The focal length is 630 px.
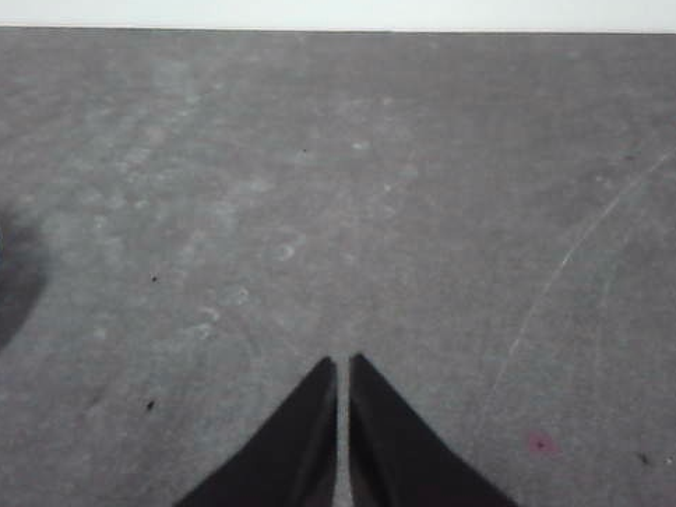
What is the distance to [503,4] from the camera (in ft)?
2.138

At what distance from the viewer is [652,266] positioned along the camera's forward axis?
1.111 feet

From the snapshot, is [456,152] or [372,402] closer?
[372,402]

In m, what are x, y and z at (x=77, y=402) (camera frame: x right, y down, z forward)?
(-0.109, 0.062, 0.268)

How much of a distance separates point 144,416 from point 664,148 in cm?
39.0

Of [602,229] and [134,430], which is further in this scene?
[602,229]

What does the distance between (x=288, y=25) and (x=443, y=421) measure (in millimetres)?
545

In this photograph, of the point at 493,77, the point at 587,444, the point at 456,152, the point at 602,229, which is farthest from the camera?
the point at 493,77

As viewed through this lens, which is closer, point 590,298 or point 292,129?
point 590,298

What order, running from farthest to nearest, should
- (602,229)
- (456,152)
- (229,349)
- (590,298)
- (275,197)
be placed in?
(456,152) > (275,197) > (602,229) > (590,298) > (229,349)

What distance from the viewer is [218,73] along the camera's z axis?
0.586m

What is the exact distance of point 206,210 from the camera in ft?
1.283

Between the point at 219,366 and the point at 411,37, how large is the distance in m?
0.488

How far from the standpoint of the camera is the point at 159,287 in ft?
1.084

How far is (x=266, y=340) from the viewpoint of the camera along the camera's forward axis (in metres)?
0.297

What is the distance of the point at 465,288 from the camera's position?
1.068 ft

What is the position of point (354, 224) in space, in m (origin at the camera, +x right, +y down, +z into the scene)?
(0.010, -0.018, 0.375)

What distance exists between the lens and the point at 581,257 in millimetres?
345

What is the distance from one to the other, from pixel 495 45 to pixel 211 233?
40.7 cm

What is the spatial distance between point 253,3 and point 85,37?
187mm

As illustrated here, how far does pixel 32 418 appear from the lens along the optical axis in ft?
0.861

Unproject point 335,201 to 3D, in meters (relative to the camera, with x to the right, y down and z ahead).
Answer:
(-0.001, -0.033, 0.396)

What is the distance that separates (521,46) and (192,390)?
1.670 feet
